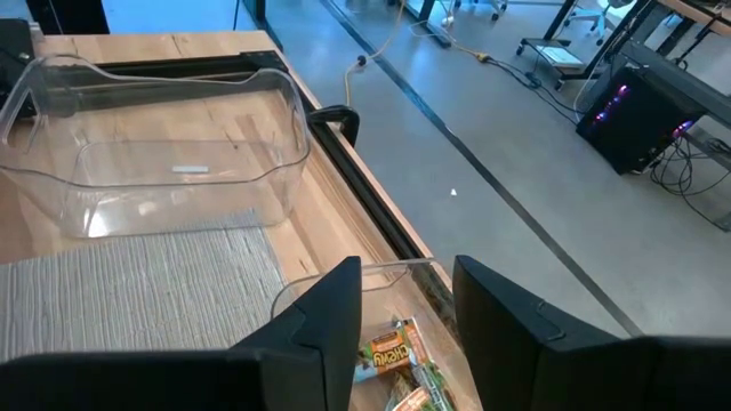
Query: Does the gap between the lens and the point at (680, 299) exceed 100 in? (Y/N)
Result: N
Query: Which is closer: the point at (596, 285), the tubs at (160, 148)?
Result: the tubs at (160, 148)
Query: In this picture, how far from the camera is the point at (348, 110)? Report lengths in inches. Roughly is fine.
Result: about 22 in
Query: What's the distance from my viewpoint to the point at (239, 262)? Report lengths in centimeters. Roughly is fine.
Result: about 39 cm
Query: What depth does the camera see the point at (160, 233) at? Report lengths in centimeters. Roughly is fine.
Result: about 39 cm
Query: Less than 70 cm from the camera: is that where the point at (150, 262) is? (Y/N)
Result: Y
